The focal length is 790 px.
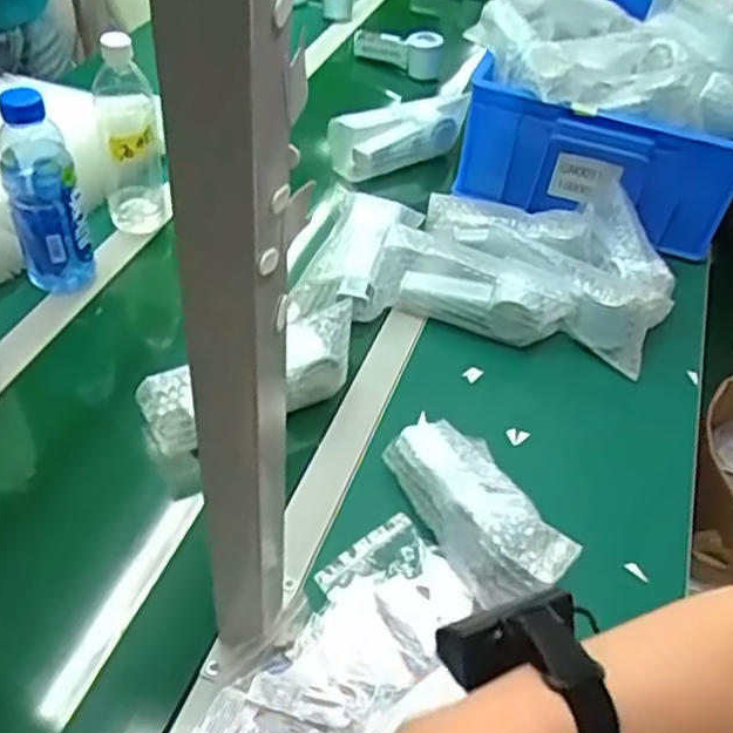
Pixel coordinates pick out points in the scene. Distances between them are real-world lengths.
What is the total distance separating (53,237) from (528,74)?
0.545m

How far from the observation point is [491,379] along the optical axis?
81.2 centimetres

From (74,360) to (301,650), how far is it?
53.0cm

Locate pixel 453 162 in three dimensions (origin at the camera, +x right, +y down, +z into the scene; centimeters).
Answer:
(12.4, -29.1, 113.0)

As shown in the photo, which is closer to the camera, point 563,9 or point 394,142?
point 563,9

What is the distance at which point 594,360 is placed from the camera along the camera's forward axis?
33.26 inches

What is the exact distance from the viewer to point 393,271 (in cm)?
84.2

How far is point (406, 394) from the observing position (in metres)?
0.794

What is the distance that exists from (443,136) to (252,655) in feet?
2.500

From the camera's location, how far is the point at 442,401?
2.628ft

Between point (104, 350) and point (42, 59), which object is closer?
point (104, 350)

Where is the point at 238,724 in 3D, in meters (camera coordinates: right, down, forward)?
(-0.086, 0.242, 0.524)

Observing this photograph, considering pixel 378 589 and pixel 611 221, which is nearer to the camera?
pixel 378 589

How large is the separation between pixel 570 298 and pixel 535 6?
1.347ft

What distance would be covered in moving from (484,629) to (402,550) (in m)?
0.236

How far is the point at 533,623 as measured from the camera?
362 millimetres

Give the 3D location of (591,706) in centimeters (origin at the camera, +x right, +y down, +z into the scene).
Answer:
(9.8, 14.7, 33.8)

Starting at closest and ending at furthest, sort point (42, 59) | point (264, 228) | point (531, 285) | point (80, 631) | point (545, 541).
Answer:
point (264, 228) < point (545, 541) < point (531, 285) < point (80, 631) < point (42, 59)

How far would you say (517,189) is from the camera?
1054 millimetres

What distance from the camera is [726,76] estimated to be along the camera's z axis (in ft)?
2.978

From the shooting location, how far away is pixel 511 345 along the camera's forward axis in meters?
0.849

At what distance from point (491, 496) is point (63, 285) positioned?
519 millimetres

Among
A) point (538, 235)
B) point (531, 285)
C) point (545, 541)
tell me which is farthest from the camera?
point (538, 235)
